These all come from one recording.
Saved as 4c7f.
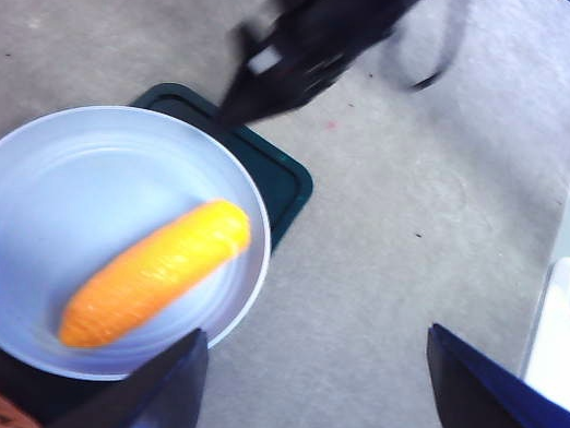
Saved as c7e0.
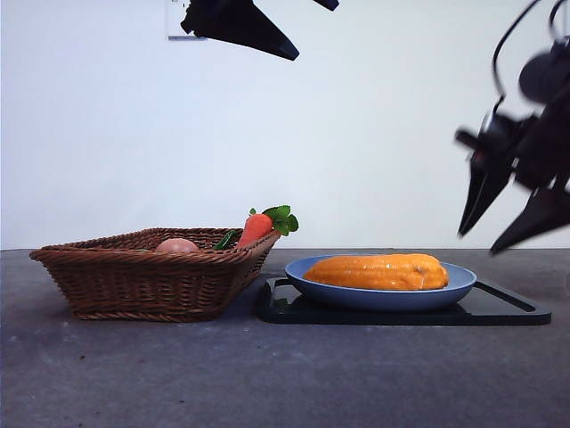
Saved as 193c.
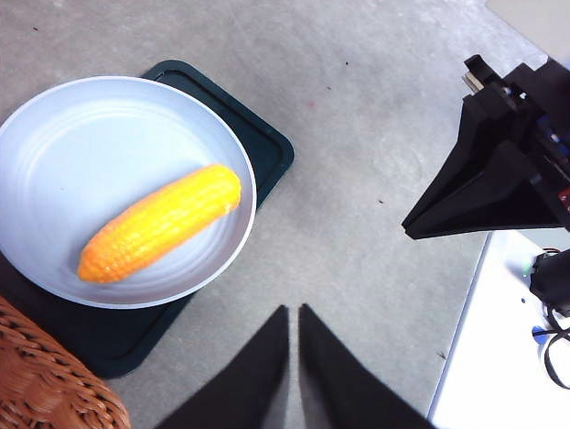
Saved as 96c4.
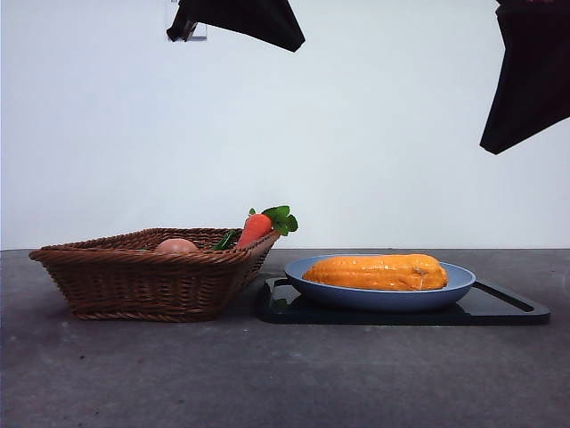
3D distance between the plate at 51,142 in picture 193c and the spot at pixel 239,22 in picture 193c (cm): 25.5
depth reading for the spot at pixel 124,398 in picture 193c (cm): 30.1
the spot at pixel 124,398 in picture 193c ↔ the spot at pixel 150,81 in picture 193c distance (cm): 26.3
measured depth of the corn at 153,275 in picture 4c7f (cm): 33.0
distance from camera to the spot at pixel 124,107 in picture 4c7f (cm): 39.1
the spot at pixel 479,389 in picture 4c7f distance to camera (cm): 8.7
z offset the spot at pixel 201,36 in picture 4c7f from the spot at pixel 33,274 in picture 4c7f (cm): 14.9
